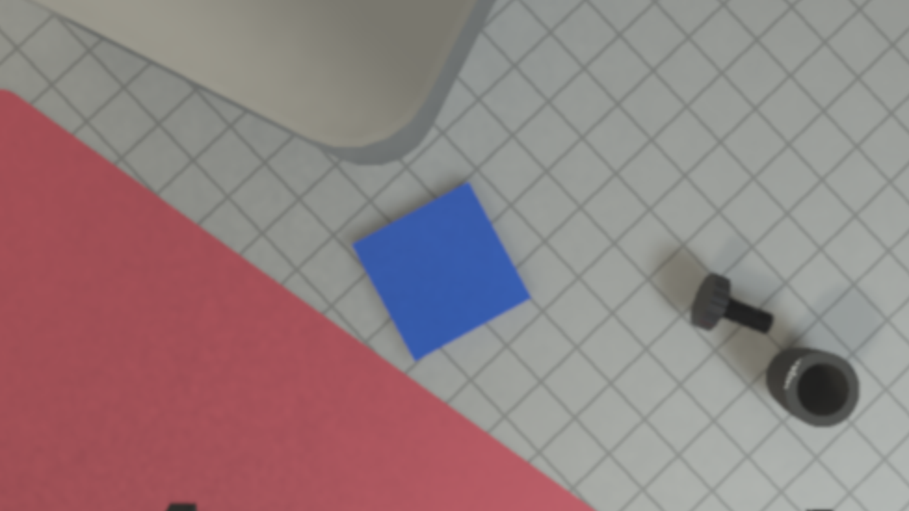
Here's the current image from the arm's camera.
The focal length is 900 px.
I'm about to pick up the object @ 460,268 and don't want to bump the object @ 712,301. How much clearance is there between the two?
6.8 cm.
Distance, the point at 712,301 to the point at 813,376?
6.4 cm.
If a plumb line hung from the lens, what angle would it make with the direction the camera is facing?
2 degrees.
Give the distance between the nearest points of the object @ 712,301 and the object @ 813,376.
1.2 cm.
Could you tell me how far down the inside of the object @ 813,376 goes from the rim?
2.6 cm.
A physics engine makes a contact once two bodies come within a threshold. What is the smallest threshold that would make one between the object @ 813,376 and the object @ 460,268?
10.6 cm.
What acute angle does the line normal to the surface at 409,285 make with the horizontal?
90 degrees.
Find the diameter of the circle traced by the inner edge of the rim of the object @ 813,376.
2.1 cm.
